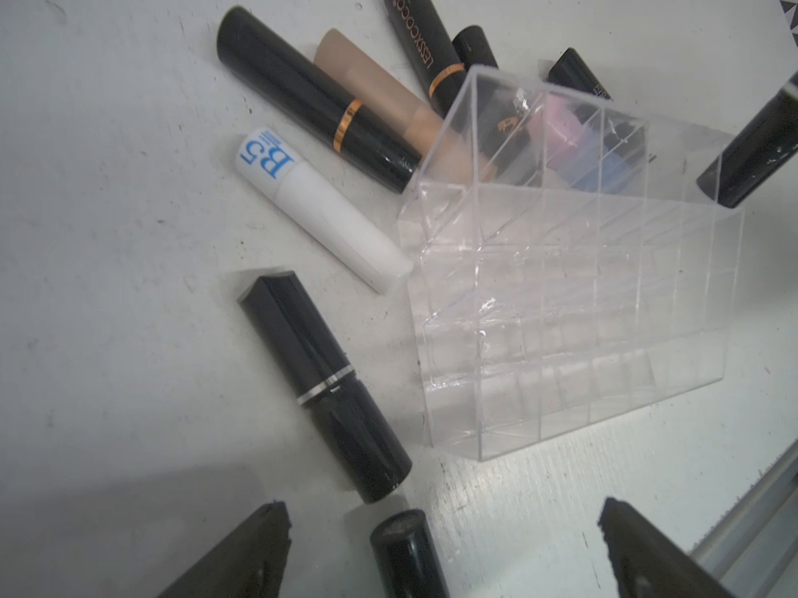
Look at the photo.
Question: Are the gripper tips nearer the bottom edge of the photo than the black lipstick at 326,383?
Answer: yes

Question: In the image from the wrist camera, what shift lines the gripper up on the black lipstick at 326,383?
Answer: left: 0.036 m; up: 0.018 m

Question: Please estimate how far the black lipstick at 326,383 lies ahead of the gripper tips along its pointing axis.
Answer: 0.031 m

